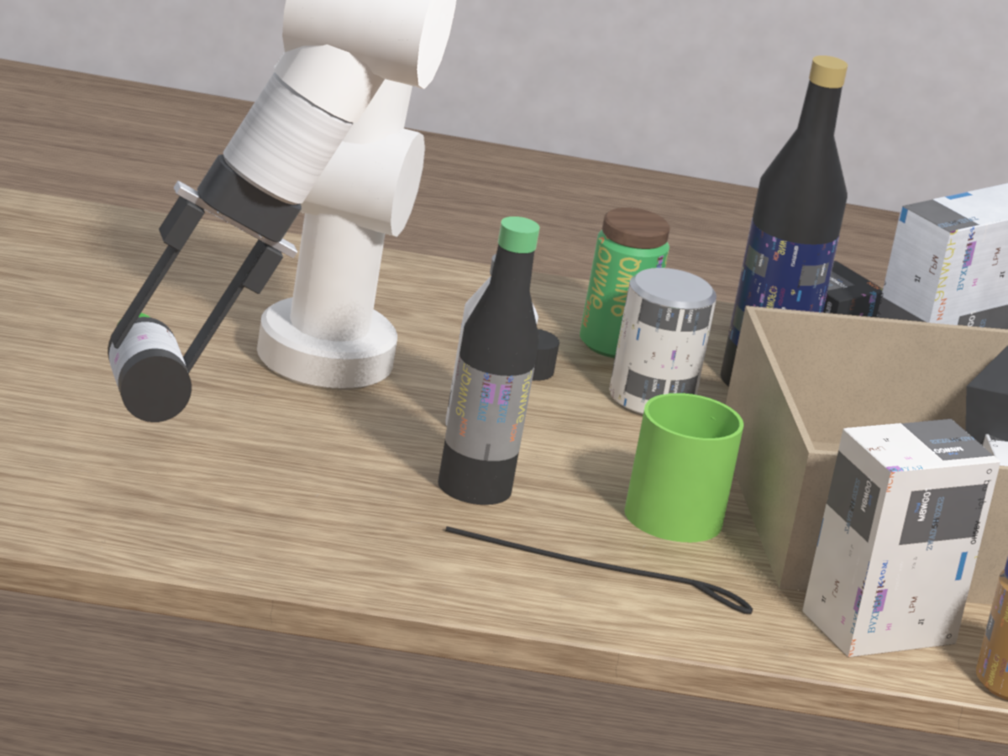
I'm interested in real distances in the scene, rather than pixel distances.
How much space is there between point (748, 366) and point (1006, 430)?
217mm

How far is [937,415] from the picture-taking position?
3.014m

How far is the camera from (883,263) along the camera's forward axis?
495.5cm

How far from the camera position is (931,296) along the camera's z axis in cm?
300.7

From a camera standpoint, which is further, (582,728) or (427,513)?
(582,728)

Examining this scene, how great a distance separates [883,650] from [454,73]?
2.496m

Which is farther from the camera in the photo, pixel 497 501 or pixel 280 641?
pixel 280 641

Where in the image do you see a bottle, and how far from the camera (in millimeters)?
(150, 371), 2409 millimeters

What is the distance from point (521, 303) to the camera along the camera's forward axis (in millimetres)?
2758

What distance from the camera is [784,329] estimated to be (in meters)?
2.958

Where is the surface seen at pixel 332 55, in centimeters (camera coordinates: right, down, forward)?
(-11.5, -21.6, 238.2)

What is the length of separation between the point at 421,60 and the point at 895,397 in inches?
30.25

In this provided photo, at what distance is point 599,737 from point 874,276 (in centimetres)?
137.7

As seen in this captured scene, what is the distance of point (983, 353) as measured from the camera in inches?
117.80

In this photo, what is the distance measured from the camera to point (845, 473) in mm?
2676

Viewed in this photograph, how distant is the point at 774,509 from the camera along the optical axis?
9.211 feet

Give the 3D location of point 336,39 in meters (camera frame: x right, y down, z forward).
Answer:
(-0.112, -0.227, 2.377)

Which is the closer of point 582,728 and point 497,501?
point 497,501
